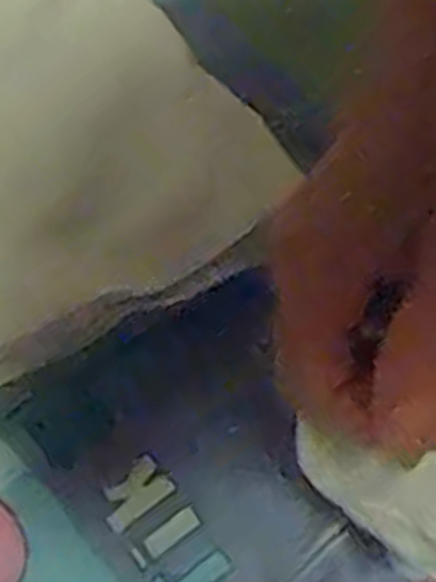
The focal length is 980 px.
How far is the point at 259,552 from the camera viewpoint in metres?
0.46

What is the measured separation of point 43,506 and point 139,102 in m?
0.20

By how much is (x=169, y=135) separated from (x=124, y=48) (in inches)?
2.26

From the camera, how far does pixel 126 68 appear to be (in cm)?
50.4

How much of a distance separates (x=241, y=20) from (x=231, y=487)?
235 millimetres

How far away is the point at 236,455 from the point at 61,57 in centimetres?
22.1

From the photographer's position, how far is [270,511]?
0.47m

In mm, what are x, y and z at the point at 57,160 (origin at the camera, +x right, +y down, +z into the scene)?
(-80, -65, 486)

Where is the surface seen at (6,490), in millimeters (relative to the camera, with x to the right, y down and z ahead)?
(-98, 91, 465)

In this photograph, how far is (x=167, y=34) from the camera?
1.668ft

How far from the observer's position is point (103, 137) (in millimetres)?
492

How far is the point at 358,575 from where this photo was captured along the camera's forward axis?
46.1 centimetres

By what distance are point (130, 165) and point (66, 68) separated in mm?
67

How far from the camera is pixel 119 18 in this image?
512mm

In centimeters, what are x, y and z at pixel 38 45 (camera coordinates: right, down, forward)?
(-9.5, -13.0, 50.8)

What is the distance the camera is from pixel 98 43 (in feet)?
1.67

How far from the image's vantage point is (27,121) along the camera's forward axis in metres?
0.49

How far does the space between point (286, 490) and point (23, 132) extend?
0.712ft
